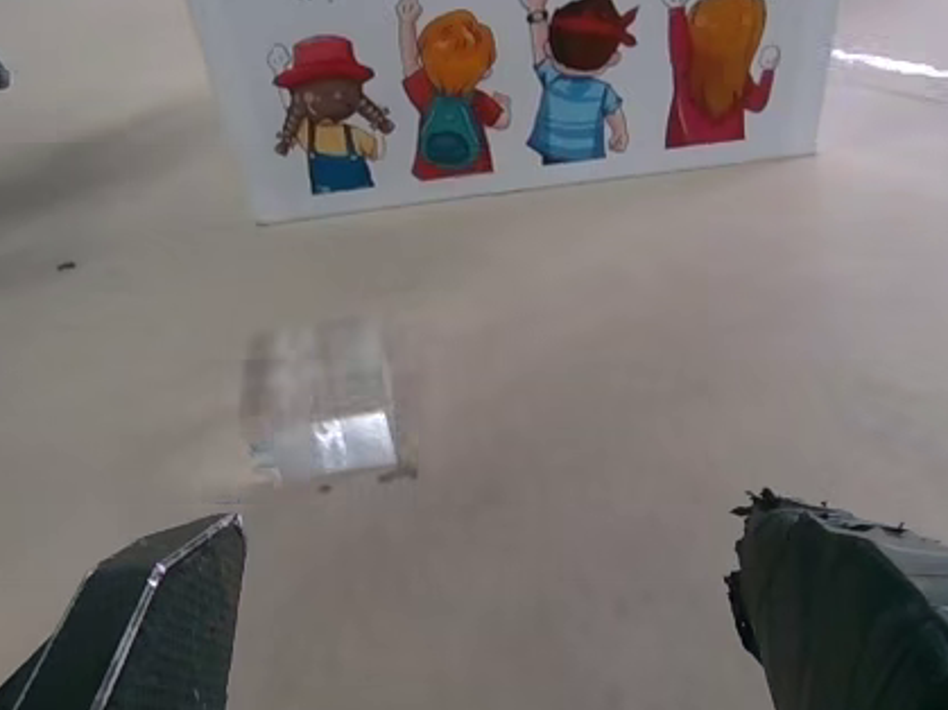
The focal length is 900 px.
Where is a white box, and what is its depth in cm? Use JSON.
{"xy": [351, 37], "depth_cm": 23.0}
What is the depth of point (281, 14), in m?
0.227
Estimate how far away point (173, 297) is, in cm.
24.7
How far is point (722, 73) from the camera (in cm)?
23.4
